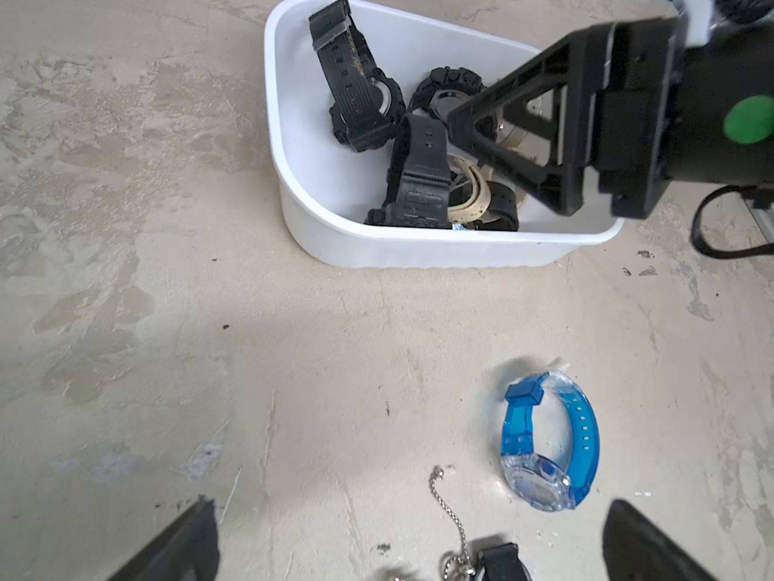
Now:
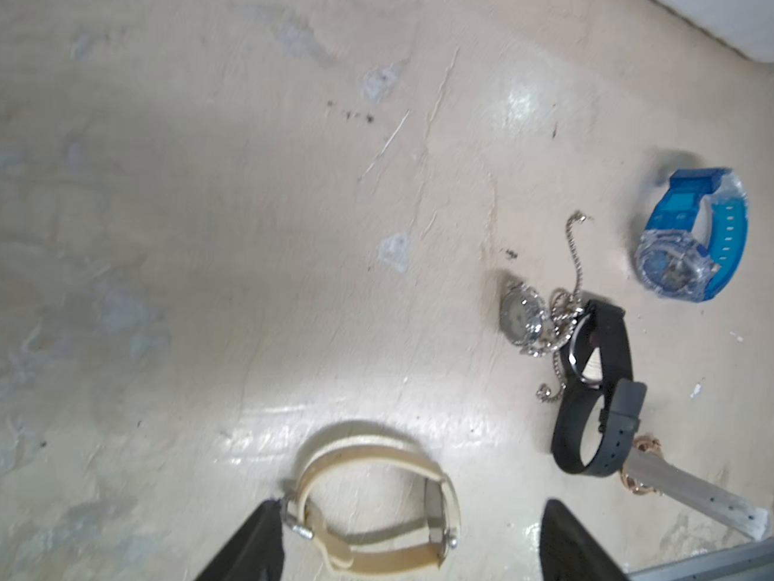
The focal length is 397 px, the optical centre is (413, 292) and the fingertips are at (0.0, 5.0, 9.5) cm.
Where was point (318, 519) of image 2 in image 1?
out of view
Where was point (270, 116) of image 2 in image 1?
[95, 551]
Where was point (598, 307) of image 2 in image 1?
[488, 557]
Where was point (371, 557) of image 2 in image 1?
out of view
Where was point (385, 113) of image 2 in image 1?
[216, 483]
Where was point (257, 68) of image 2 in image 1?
[75, 512]
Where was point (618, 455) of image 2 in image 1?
out of view
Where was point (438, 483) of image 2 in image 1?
out of view
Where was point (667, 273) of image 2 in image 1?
[537, 491]
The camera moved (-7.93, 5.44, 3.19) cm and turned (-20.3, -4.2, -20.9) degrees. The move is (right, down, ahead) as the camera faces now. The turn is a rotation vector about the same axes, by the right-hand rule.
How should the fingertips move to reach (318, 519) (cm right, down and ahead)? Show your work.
Same point in image 1: out of view, so can't triangulate
Estimated depth ~ 17.1 cm
Right of the camera ~ -4.0 cm
Down from the camera ~ 9.2 cm
From the fingertips = (right, down, depth) - fingertips = (-4.0, 9.2, 17.1) - (0.0, 5.0, 9.5) = (-4.0, 4.2, 7.6) cm
Between the fingers? no
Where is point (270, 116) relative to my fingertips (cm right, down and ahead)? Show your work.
Same point in image 1: (95, 551)
Lens distortion: small, but non-square pixels can throw off triangulation
Estimated depth ~ 16.2 cm
Right of the camera ~ -5.8 cm
Down from the camera ~ -6.7 cm
From the fingertips = (right, down, depth) - fingertips = (-5.8, -6.7, 16.2) - (0.0, 5.0, 9.5) = (-5.8, -11.7, 6.7) cm
Between the fingers? no
